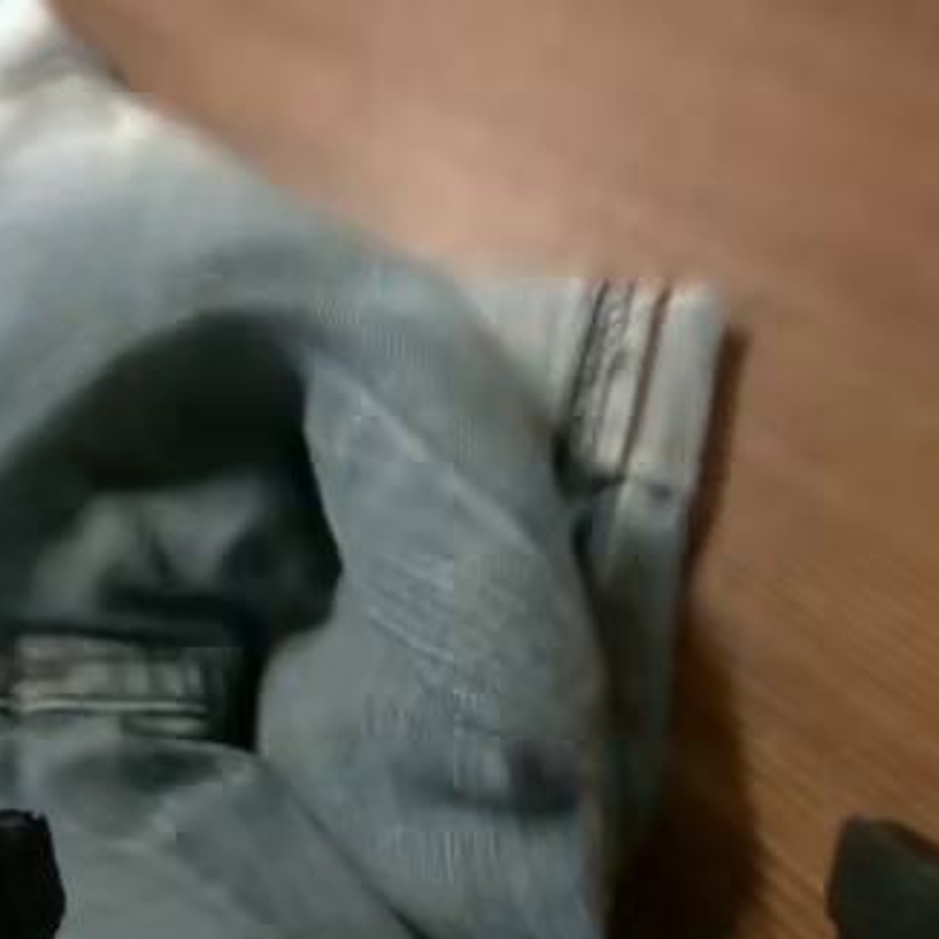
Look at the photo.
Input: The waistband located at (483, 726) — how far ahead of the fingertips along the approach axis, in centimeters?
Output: 3.8 cm
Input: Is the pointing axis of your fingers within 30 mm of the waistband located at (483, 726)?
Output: yes
